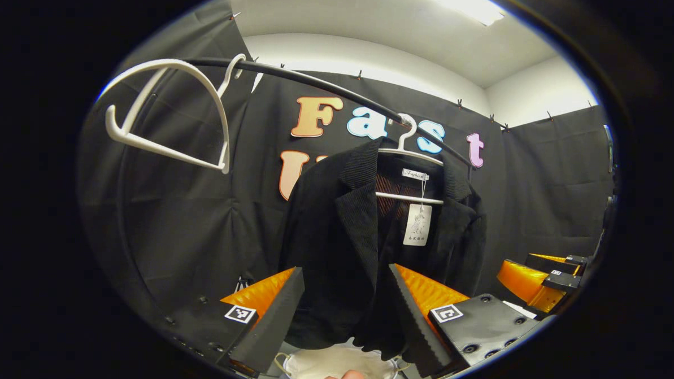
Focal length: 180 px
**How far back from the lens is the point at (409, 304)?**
75 mm

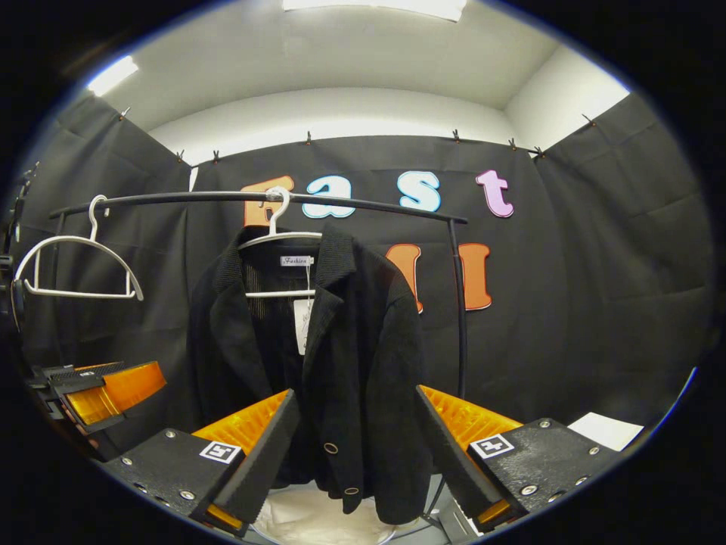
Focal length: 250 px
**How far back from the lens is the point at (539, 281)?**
947 mm

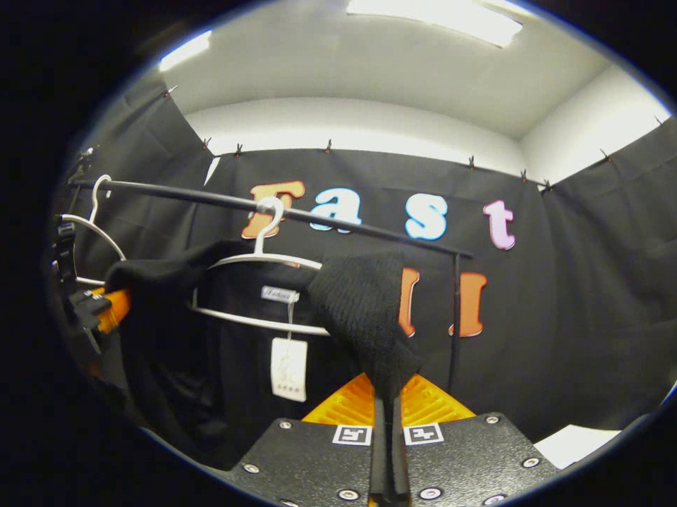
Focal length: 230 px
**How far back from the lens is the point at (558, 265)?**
781 mm

